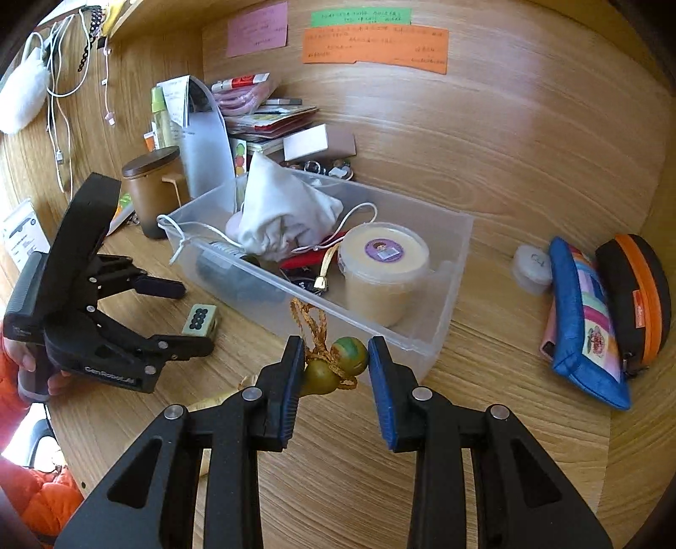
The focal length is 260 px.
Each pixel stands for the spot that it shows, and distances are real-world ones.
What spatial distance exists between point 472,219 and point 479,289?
88mm

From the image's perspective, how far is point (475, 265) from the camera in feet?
0.94

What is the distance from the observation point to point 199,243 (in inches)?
7.06

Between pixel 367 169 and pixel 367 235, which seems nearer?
pixel 367 235

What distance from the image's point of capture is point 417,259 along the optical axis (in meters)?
0.18

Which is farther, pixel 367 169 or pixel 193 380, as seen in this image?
pixel 367 169

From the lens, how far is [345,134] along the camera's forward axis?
31.4cm

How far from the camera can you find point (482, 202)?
0.940ft

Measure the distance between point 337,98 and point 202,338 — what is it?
0.34m

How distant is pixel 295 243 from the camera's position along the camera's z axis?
0.806ft

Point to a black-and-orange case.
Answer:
[638, 296]

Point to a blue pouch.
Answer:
(587, 321)

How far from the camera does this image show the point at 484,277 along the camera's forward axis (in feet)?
0.89

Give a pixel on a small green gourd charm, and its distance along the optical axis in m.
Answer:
(348,355), 0.106 m

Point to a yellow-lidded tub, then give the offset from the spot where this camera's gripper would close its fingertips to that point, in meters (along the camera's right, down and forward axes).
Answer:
[382,254], offset (0.034, -0.056, 0.057)

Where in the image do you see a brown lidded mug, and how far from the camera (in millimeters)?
[154,190], 260 millimeters

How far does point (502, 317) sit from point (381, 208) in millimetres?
170

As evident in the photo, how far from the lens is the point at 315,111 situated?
1.078 feet

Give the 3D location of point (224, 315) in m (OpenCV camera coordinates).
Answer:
(-0.100, 0.031, 0.225)

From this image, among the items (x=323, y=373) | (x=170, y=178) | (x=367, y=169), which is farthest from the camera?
(x=367, y=169)

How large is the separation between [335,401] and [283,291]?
0.286ft

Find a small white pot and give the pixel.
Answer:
(530,264)

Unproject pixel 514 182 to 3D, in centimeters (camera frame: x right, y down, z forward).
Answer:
(22.1, -12.1, 24.6)
